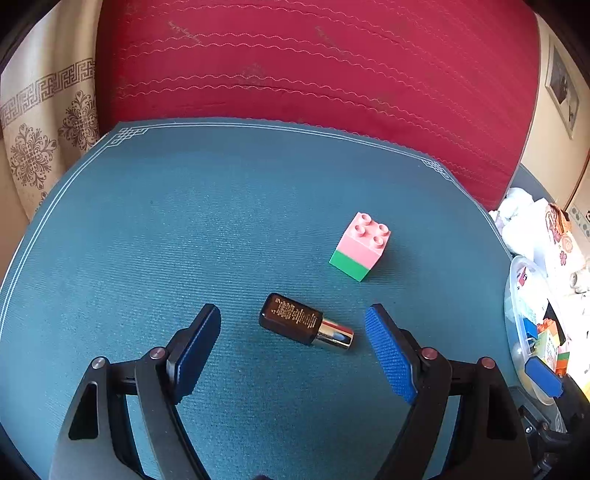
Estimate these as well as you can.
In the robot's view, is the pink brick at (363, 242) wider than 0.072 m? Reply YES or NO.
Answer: NO
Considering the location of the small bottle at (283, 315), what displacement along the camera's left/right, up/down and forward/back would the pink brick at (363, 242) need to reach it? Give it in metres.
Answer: Left: 0.056 m / down: 0.044 m / back: 0.026 m
